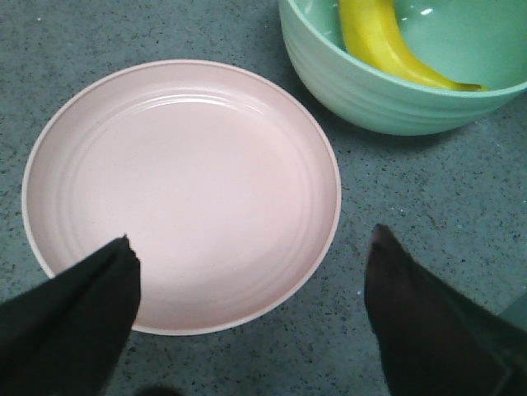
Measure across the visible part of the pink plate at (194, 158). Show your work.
Actual size ≈ 19.3 cm
Opposite edges: (56, 115), (312, 273)
Size in pixels = √((312 − 56)² + (273 − 115)²) = 301 px
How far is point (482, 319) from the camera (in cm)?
7.4
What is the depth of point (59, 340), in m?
0.074
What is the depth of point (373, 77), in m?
0.230
